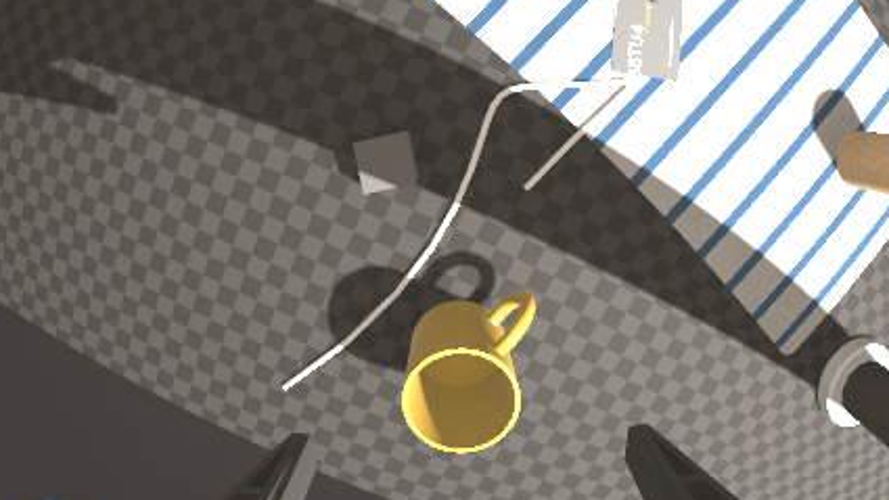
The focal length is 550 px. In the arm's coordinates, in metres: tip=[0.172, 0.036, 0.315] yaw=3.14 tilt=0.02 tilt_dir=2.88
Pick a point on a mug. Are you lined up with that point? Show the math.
Mug: at (465, 383)
Where the gripper would land: (456, 231)
Error right in the picture ≈ 0.003 m
Error up in the picture ≈ -0.121 m
Picture right, in the arm's axes = (cos(yaw), sin(yaw)) = (cos(3.14), sin(3.14)) = (-1.000, 0.002)
Picture up, in the arm's axes = (-sin(yaw), cos(yaw)) = (-0.002, -1.000)
Move = error right × picture right + error up × picture up = 0.003 × (-1.000, 0.002) + (-0.121) × (-0.002, -1.000) = (-0.003, 0.121) m
Goal = tip + move = (0.172, 0.036) + (-0.003, 0.121) = (0.169, 0.157) m
Length of the move = √((-0.003)² + 0.121²) = 0.121 m
Lined up (within 0.02 m)? 0.121 ≥ 0.02, so no
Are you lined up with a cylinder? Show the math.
Cylinder: at (887, 164)
Where the gripper would land: (456, 231)
Error right in the picture ≈ 0.326 m
Error up in the picture ≈ 0.067 m
Picture right, in the arm's axes = (cos(yaw), sin(yaw)) = (cos(3.14), sin(3.14)) = (-1.000, 0.002)
Picture up, in the arm's axes = (-sin(yaw), cos(yaw)) = (-0.002, -1.000)
Move = error right × picture right + error up × picture up = 0.326 × (-1.000, 0.002) + 0.067 × (-0.002, -1.000) = (-0.326, -0.066) m
Goal = tip + move = (0.172, 0.036) + (-0.326, -0.066) = (-0.154, -0.030) m
Length of the move = √((-0.326)² + (-0.066)²) = 0.333 m
Lined up (within 0.02 m)? 0.333 ≥ 0.02, so no
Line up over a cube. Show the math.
Cube: at (385, 162)
Where the gripper would land: (456, 231)
Error right in the picture ≈ -0.045 m
Error up in the picture ≈ 0.055 m
Picture right, in the arm's axes = (cos(yaw), sin(yaw)) = (cos(3.14), sin(3.14)) = (-1.000, 0.002)
Picture up, in the arm's axes = (-sin(yaw), cos(yaw)) = (-0.002, -1.000)
Move = error right × picture right + error up × picture up = -0.045 × (-1.000, 0.002) + 0.055 × (-0.002, -1.000) = (0.045, -0.055) m
Goal = tip + move = (0.172, 0.036) + (0.045, -0.055) = (0.217, -0.019) m
Length of the move = √(0.045² + (-0.055)²) = 0.071 m
Already lined up (within 0.02 m)? 0.071 ≥ 0.02, so no
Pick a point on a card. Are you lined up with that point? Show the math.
Card: at (647, 21)
Where the gripper would land: (456, 231)
Error right in the picture ≈ 0.144 m
Error up in the picture ≈ 0.158 m
Picture right, in the arm's axes = (cos(yaw), sin(yaw)) = (cos(3.14), sin(3.14)) = (-1.000, 0.002)
Picture up, in the arm's axes = (-sin(yaw), cos(yaw)) = (-0.002, -1.000)
Move = error right × picture right + error up × picture up = 0.144 × (-1.000, 0.002) + 0.158 × (-0.002, -1.000) = (-0.144, -0.158) m
Goal = tip + move = (0.172, 0.036) + (-0.144, -0.158) = (0.028, -0.122) m
Length of the move = √((-0.144)² + (-0.158)²) = 0.214 m
Lined up (within 0.02 m)? 0.214 ≥ 0.02, so no
